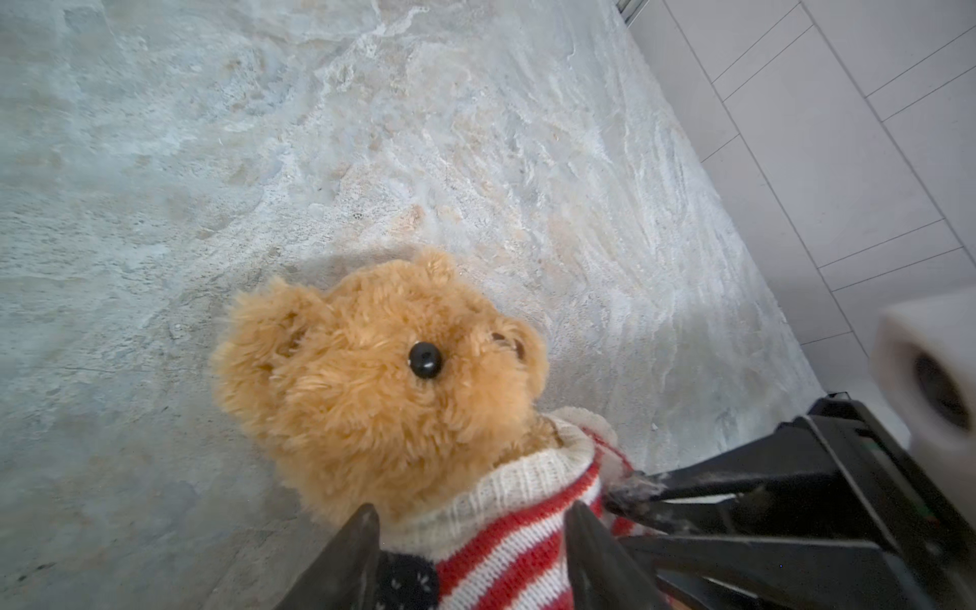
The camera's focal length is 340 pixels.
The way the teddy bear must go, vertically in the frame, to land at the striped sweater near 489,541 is down.
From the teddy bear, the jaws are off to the right as seen in the photo.
